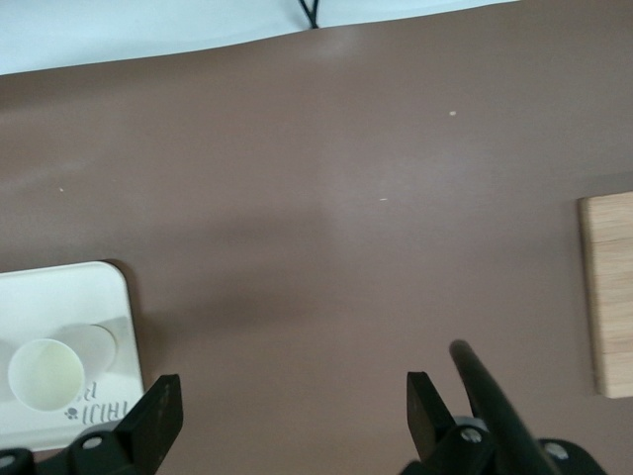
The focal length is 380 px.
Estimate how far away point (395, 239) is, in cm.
44.9
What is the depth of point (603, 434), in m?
0.461
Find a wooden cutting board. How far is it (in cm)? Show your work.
Pixel: (608, 293)
Opposite edges: (605, 195), (605, 396)
Span in pixels = 396 - 195 = 201 px
Physical span ≈ 23.7 cm
Depth = focal length * physical span / span in pixels = 380 * 23.7 / 201 = 44.8 cm
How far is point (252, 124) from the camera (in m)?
0.442
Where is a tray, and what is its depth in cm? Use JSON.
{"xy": [59, 293], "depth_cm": 45.7}
